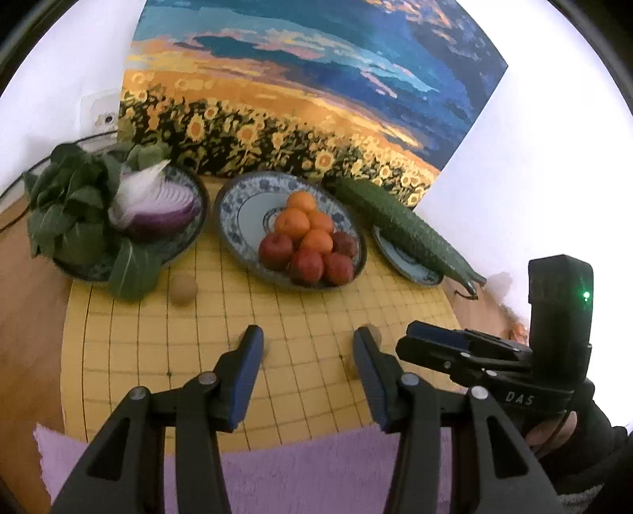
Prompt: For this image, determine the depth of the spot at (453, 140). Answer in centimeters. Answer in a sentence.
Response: The depth of the spot at (453, 140) is 31.0 cm.

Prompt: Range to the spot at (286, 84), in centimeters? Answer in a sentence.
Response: The depth of the spot at (286, 84) is 21.3 cm.

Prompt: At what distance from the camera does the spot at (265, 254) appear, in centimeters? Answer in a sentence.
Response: The distance between the camera and the spot at (265, 254) comes out to 20.7 cm.

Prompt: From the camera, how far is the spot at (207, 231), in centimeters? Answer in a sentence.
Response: Along the camera's viewing axis, the spot at (207, 231) is 22.5 cm out.

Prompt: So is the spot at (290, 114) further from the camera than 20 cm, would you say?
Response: yes

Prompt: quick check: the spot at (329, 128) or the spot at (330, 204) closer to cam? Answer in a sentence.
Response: Between the spot at (329, 128) and the spot at (330, 204), the one more in the foreground is the spot at (329, 128).

